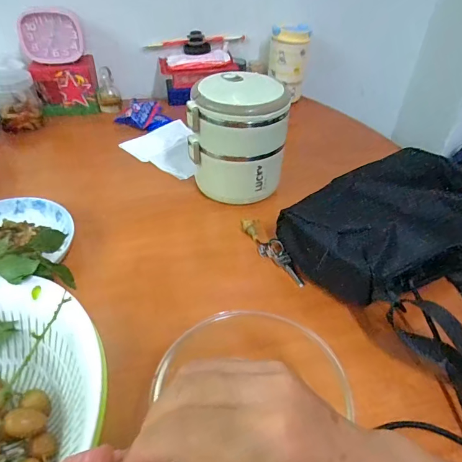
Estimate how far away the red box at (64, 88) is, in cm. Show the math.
Endpoints: (34, 84), (96, 75)
Physical size: about 13.9 cm
Size in the image = sqrt((96 - 34)^2 + (84 - 75)^2) = 63 px
Focal length: about 380 px
Depth = focal length * physical size / size in the image = 380 * 13.9 / 63 = 83.8 cm
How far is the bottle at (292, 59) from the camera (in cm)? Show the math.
Endpoints: (304, 24), (292, 103)
Physical size: about 18.5 cm
Size in the image = sqrt((304 - 292)^2 + (103 - 24)^2) = 80 px
Depth = focal length * physical size / size in the image = 380 * 18.5 / 80 = 87.9 cm
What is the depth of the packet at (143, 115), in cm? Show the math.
Endpoints: (114, 120), (172, 119)
Physical size: about 12.3 cm
Size in the image = sqrt((172 - 114)^2 + (120 - 119)^2) = 58 px
Depth = focal length * physical size / size in the image = 380 * 12.3 / 58 = 80.6 cm
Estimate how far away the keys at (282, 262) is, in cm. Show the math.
Endpoints: (257, 245), (304, 282)
Physical size: about 8.0 cm
Size in the image = sqrt((304 - 257)^2 + (282 - 245)^2) = 60 px
Depth = focal length * physical size / size in the image = 380 * 8.0 / 60 = 50.7 cm
